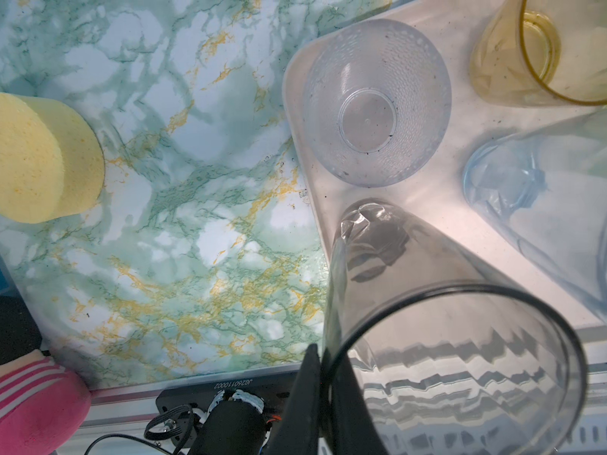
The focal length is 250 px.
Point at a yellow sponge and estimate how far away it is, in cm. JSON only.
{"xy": [31, 155], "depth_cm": 21.2}
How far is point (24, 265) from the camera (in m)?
0.284
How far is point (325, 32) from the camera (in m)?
0.195
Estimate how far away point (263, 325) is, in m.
0.261
